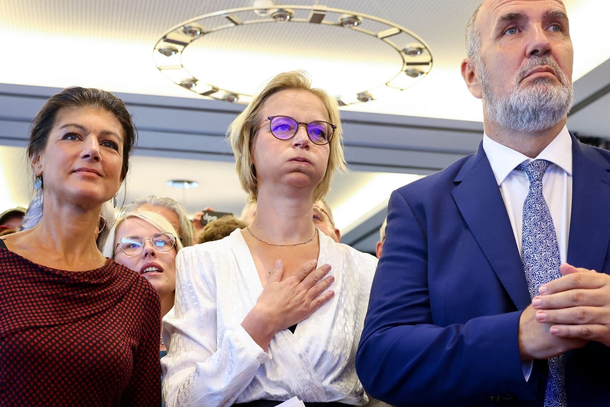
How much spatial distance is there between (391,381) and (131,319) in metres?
0.96

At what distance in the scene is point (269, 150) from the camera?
7.32 ft

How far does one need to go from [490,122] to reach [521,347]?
69 cm

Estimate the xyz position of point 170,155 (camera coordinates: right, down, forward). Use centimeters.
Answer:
(-144, -51, 730)

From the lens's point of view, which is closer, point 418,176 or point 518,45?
point 518,45

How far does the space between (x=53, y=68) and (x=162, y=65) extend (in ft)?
4.87

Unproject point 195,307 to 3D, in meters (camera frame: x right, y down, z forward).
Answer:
(-0.33, 0.31, 2.06)

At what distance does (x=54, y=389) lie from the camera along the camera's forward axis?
6.20 feet

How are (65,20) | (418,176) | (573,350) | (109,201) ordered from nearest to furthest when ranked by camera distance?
(573,350) < (109,201) < (65,20) < (418,176)

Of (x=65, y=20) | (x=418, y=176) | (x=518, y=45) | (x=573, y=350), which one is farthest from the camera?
(x=418, y=176)

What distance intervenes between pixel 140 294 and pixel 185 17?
3.24 metres

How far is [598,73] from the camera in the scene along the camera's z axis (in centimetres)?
518

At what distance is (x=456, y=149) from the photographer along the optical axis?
698 centimetres

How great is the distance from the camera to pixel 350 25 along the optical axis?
163 inches

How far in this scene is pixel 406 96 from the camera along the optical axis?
627cm

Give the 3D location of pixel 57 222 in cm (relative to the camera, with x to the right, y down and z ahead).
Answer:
(-79, 6, 218)

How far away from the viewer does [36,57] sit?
5.56m

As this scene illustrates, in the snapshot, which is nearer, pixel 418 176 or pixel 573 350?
pixel 573 350

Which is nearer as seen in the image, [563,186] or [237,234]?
[563,186]

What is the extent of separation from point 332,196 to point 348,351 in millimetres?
8458

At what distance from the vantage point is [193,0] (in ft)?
15.4

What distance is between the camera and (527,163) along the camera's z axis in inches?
69.8

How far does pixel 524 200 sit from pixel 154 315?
122cm
